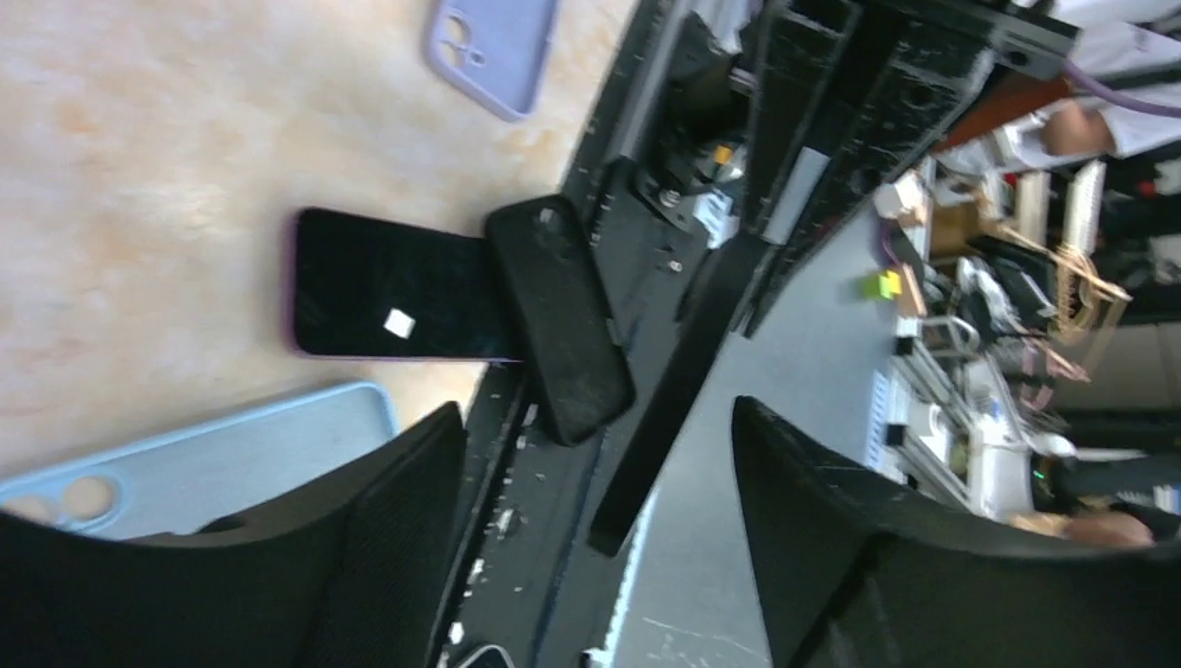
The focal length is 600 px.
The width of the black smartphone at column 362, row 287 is 69 millimeters.
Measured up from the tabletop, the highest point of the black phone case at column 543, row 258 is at 16 millimeters.
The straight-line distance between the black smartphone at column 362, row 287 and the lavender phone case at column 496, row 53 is 178 millimeters.
